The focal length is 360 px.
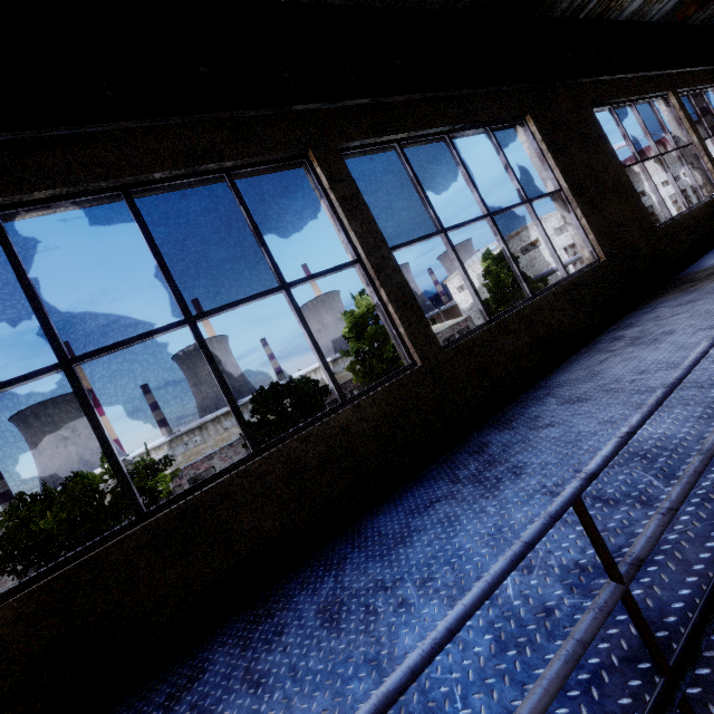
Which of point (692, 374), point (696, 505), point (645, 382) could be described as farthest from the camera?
point (645, 382)

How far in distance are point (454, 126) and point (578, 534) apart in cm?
521

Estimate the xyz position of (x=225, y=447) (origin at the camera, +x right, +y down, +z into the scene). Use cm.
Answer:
(-828, 575, 2256)

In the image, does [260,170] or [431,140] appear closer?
[260,170]

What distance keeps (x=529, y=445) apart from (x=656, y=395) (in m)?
1.84

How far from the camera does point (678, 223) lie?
6961 mm

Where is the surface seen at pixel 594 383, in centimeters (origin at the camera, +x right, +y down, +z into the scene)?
(234, 26, 352)

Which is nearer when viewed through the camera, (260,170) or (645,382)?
(645,382)

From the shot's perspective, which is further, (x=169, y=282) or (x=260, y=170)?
(x=260, y=170)

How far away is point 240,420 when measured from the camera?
3047 millimetres

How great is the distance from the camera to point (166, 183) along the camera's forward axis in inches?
128

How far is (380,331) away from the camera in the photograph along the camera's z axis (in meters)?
22.5

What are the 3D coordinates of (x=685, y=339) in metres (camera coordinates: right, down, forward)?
(3.16, -0.17, 3.43)

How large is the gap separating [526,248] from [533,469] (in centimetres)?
7640

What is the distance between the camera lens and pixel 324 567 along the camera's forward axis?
2.67 meters

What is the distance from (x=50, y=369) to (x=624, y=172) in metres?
8.87

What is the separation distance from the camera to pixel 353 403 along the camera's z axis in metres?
3.49

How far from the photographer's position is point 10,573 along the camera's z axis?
14.2 meters

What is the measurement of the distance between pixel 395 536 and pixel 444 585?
2.48ft

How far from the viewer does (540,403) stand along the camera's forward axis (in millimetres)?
3725

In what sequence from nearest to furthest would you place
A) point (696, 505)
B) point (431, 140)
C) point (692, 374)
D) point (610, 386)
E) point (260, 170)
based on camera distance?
point (696, 505), point (692, 374), point (610, 386), point (260, 170), point (431, 140)

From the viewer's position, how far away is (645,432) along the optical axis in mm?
2291

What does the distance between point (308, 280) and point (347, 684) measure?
3.03 meters
